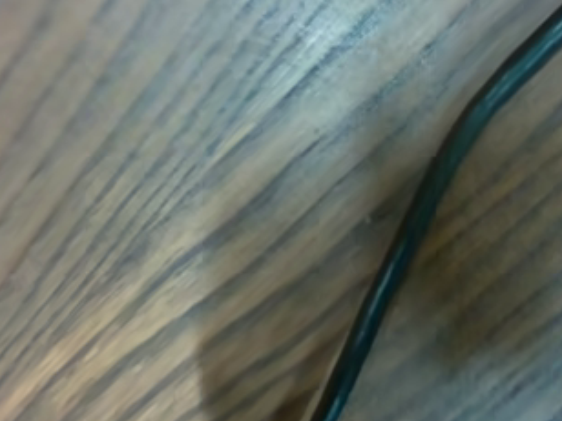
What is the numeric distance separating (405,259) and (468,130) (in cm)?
2.7

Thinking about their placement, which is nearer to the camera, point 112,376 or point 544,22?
point 544,22

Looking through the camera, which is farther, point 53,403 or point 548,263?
point 53,403

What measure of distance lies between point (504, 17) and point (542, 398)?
73 mm

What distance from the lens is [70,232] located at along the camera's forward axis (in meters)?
0.13

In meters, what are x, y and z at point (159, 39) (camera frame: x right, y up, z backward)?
(-0.024, 0.034, -0.123)

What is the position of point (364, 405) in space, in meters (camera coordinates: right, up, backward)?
(0.018, -0.041, -0.122)

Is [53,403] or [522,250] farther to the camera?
[53,403]

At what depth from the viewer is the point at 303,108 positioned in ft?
0.39

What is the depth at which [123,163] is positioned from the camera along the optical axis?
129mm

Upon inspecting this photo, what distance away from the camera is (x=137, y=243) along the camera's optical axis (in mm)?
130

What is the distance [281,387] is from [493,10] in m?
0.09

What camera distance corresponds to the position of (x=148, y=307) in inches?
5.18

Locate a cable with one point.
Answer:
(402, 252)

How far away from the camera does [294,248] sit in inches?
4.79

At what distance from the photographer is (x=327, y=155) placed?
0.12 metres

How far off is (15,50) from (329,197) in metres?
0.07

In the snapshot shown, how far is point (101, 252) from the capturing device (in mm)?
133
